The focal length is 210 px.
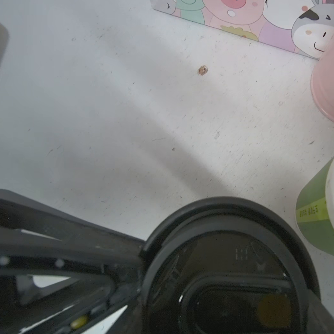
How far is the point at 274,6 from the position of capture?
197mm

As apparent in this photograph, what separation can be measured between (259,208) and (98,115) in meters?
0.207

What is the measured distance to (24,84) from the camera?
0.916 ft

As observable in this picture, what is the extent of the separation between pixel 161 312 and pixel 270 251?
0.046 metres

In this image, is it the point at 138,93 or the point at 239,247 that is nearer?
the point at 239,247

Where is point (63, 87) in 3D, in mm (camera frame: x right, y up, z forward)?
(-111, 81, 268)

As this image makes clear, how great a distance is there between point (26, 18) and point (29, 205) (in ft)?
0.933

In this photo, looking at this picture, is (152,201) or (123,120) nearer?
(152,201)

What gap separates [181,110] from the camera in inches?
9.04

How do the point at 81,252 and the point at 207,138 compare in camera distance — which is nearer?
the point at 81,252

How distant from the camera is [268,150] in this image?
19.9 cm

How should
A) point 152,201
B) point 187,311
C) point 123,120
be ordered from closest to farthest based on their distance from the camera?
point 187,311 → point 152,201 → point 123,120

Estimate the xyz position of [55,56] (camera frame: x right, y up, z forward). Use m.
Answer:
(-0.124, 0.118, 0.281)

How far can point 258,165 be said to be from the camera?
19.8 centimetres

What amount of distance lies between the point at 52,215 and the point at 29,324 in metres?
0.041

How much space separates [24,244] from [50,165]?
17.7 cm

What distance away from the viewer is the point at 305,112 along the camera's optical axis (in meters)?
0.201

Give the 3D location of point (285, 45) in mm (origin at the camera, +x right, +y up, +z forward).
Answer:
(128, 123, 219)

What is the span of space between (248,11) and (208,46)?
0.165ft

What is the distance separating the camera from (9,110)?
27.4 centimetres

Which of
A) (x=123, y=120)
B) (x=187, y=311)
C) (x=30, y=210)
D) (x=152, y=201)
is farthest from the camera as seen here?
(x=123, y=120)

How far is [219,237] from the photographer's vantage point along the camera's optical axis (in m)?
0.080

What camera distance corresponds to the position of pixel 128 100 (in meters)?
0.246
